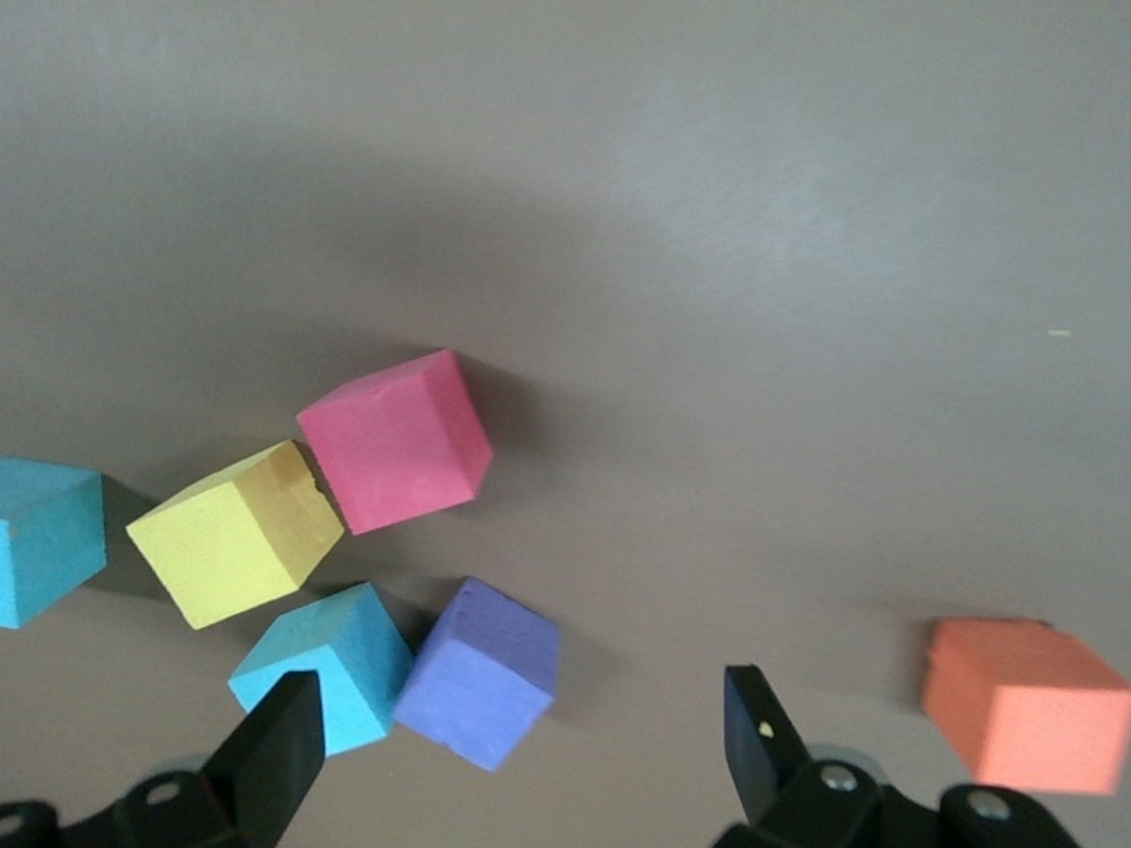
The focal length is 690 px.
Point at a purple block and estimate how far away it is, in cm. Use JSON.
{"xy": [478, 672], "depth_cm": 32.6}
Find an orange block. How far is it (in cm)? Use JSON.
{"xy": [1025, 704], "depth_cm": 31.3}
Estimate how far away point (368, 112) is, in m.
0.30
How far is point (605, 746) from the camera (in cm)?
40.3
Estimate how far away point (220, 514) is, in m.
0.30
